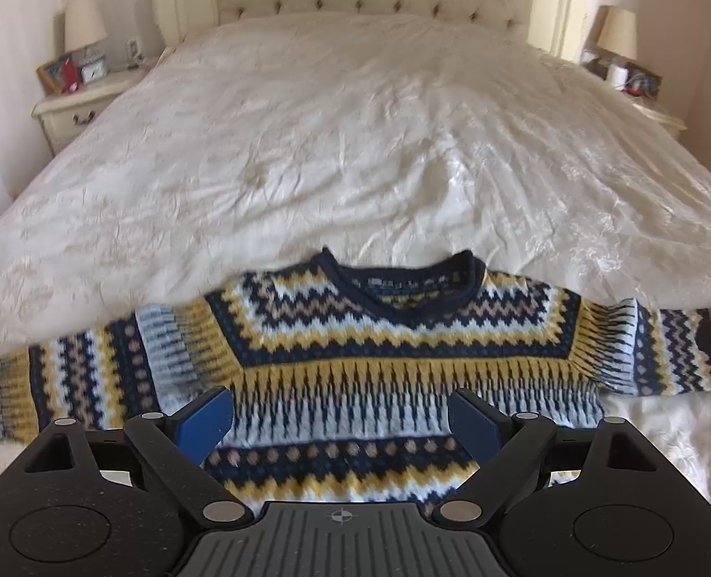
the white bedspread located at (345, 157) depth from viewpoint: 63.6 cm
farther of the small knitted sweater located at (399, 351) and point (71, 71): point (71, 71)
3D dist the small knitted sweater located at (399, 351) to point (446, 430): 9.3 cm
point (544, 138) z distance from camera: 75.2 cm
